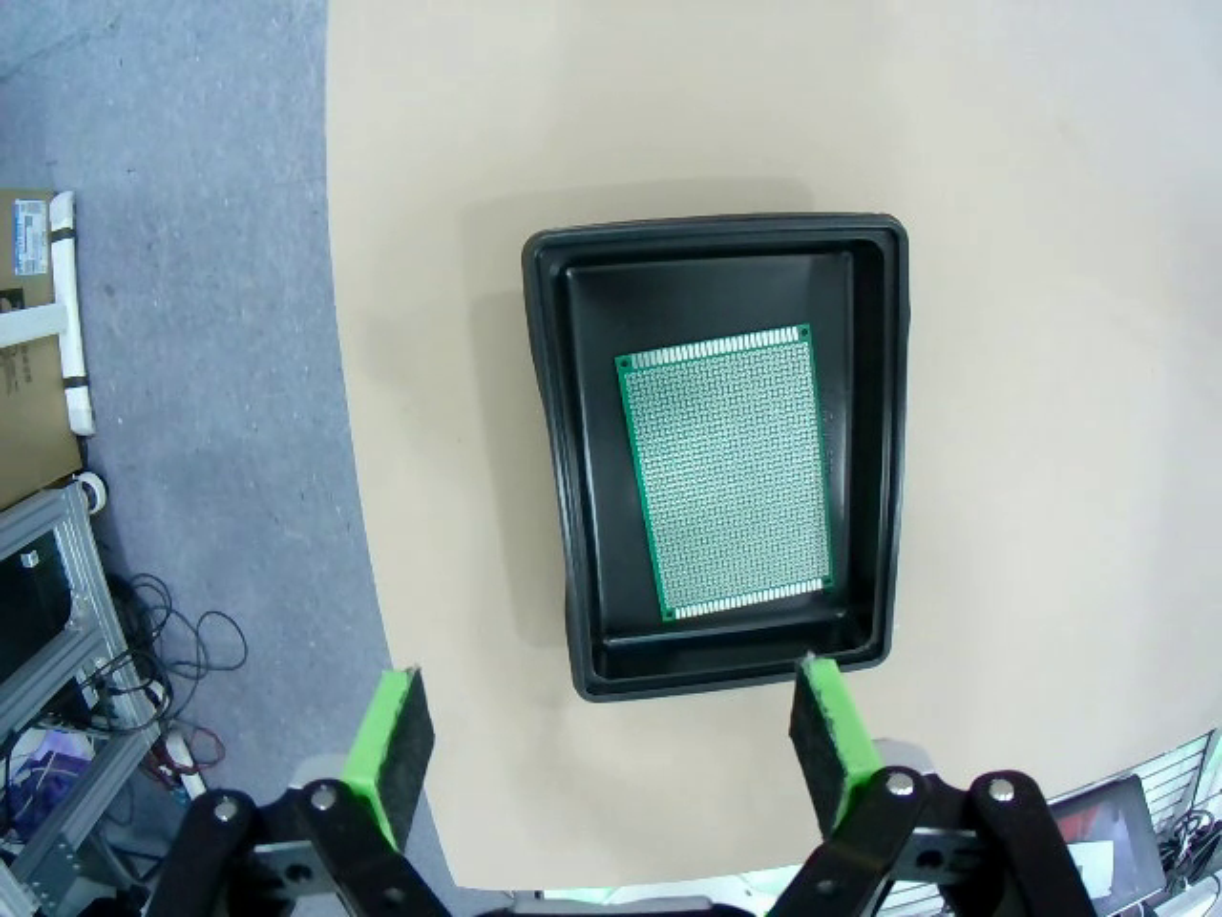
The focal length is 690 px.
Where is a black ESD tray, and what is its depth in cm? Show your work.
Pixel: (625, 287)
Edges: (555, 467), (901, 436)
Size in the image = sqrt((901 - 555)**2 + (467 - 436)**2) = 347 px
True size ~ 13.2 cm
Depth = focal length * true size / size in the image = 690 * 13.2 / 347 = 26.2 cm
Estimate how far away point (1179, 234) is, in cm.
26.0
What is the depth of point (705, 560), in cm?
29.5
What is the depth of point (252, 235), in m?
1.043
